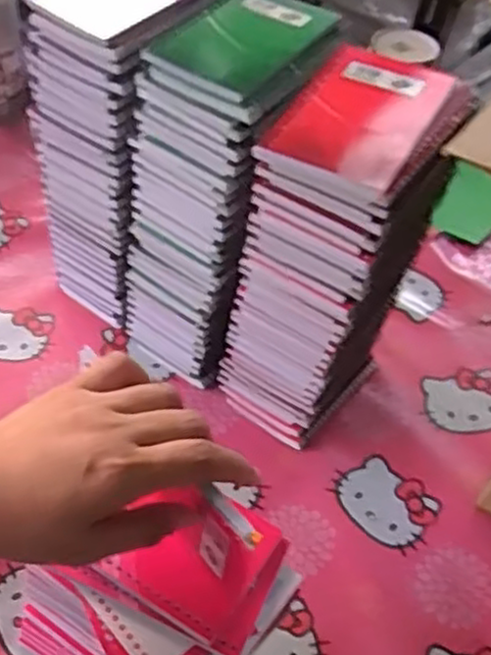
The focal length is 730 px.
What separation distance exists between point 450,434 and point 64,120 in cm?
43.0

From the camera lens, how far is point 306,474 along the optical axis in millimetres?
640

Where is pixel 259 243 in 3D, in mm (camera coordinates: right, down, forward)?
(7, -56, 536)

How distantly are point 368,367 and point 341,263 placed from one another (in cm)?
23.7

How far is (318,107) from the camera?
0.505 meters

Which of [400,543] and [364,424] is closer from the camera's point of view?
[400,543]

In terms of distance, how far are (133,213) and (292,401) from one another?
0.674ft

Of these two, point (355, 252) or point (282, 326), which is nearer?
point (355, 252)

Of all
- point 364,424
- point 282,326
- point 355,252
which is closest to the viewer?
point 355,252

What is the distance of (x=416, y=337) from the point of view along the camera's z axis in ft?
2.496

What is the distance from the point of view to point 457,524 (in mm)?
625

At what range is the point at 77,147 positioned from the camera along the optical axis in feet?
2.003

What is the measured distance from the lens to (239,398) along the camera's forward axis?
669mm

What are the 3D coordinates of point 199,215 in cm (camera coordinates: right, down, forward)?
(-3.6, -8.0, 56.2)

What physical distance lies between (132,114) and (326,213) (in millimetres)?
165

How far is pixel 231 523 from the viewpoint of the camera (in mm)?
324

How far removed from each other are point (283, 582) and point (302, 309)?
21.5cm

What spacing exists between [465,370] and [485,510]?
0.514 feet

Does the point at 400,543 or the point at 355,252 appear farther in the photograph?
the point at 400,543

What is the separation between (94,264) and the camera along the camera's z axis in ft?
2.299

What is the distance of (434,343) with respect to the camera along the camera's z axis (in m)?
0.761

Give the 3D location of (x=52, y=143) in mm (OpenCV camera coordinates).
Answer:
(-163, -150, 625)

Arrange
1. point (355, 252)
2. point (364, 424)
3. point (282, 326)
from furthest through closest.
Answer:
1. point (364, 424)
2. point (282, 326)
3. point (355, 252)
